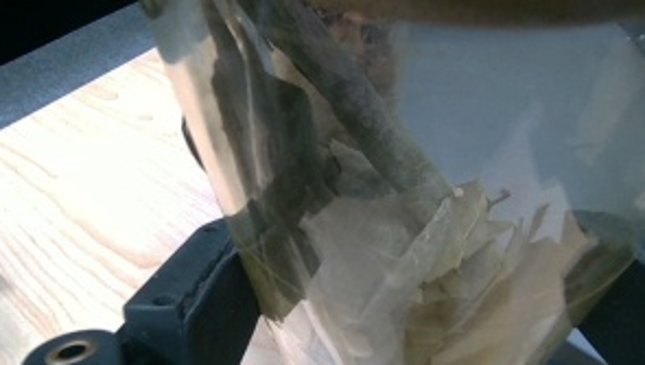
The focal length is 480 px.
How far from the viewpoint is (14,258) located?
0.363 metres

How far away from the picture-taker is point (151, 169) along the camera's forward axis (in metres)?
0.419

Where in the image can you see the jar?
[423,217]

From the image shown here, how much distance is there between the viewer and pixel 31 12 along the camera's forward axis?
131.0cm

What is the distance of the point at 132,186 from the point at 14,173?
0.327 feet

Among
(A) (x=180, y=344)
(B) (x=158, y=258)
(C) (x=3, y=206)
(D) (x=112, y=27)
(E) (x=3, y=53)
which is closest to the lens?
(A) (x=180, y=344)

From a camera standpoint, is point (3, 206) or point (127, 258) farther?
point (3, 206)

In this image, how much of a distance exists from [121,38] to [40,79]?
25.5 centimetres

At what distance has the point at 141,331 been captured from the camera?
0.068 meters

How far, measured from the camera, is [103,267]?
35.6 centimetres

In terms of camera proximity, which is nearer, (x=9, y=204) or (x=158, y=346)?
(x=158, y=346)

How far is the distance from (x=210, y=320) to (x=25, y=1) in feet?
4.872

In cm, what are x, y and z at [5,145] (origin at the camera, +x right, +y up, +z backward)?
(-27.2, 3.1, -44.0)

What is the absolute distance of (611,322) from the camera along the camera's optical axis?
8.0 cm

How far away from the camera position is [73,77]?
57.22 inches

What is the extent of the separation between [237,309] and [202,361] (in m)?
0.014

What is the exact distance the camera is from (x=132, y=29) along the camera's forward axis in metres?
1.535

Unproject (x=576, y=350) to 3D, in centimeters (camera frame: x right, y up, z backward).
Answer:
(8.8, -5.9, -15.4)
